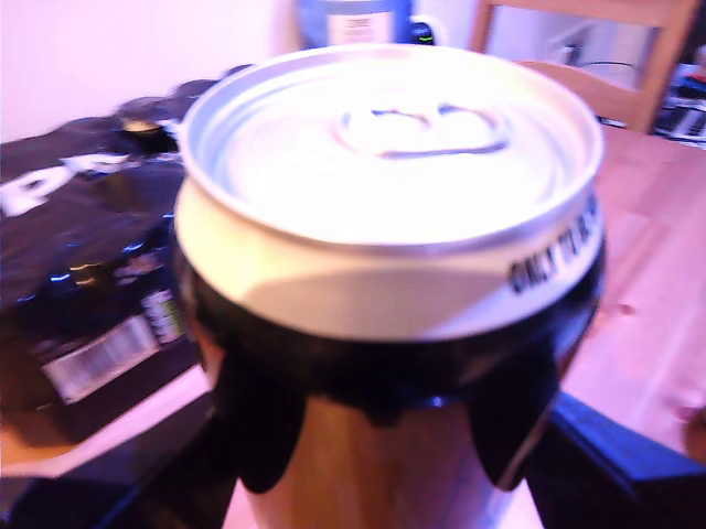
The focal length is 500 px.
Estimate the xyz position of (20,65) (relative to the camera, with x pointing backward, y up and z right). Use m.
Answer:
(-0.464, 0.191, -0.317)

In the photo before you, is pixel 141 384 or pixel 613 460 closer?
pixel 613 460

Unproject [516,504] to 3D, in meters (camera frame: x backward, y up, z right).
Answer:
(-0.301, -0.140, 0.094)

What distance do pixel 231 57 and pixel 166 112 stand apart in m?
0.178

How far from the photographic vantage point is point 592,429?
9.3cm

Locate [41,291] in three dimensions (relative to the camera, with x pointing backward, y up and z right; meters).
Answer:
(-0.291, -0.012, -0.185)

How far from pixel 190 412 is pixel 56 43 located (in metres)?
0.516

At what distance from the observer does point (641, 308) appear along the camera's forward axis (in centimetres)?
42.3

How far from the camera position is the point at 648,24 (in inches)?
27.51

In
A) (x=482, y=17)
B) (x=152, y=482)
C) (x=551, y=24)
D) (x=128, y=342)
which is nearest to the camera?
(x=152, y=482)

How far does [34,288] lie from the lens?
0.952 ft

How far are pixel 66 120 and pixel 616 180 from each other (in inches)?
23.84

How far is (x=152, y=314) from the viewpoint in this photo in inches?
13.58

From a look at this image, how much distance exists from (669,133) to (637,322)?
1.294 m

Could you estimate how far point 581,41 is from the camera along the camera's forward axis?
1.472 m

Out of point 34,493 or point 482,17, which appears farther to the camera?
point 482,17

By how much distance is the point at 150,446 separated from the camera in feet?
0.295

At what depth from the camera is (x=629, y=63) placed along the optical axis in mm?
1508

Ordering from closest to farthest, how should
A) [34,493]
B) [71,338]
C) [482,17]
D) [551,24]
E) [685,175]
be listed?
1. [34,493]
2. [71,338]
3. [685,175]
4. [482,17]
5. [551,24]

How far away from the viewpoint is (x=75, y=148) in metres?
0.435

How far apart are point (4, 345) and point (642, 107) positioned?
0.814 m

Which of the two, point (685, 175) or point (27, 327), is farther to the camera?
point (685, 175)

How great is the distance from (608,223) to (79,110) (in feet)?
1.833
